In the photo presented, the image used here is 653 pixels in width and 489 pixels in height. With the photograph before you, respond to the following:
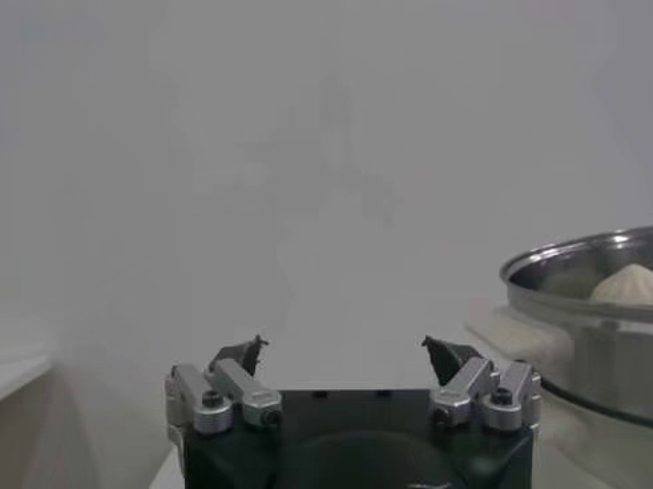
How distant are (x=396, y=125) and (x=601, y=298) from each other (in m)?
0.349

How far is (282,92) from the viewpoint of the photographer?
61.5 cm

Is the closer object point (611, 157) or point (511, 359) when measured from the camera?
point (511, 359)

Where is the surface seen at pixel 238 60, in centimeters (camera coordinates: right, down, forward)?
(-12.2, -25.6, 60.7)

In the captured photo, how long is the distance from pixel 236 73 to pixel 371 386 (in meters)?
0.504

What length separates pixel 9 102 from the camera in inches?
23.73

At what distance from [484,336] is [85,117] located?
1.944 feet

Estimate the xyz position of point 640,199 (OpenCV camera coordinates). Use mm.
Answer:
(473, -67, 659)

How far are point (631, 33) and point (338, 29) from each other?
41.3 cm

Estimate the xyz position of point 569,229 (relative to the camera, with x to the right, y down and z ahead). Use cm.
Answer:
(36.7, -2.3, 66.1)

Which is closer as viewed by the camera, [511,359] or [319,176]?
[511,359]

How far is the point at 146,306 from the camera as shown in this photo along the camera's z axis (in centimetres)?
65.0

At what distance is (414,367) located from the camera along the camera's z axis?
0.681m

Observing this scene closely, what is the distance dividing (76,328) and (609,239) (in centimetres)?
70.9

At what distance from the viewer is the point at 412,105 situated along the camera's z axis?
625 mm

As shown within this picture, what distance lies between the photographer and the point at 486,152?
2.095ft

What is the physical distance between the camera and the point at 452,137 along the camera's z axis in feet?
2.079

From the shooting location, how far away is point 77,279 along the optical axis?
64.1cm

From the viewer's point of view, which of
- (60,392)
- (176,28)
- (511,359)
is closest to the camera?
(511,359)

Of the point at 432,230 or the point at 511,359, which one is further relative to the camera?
the point at 432,230

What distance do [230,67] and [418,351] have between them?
0.501 metres

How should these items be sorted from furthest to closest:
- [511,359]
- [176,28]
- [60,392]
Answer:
[60,392] → [176,28] → [511,359]

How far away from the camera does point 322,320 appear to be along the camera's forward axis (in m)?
0.664
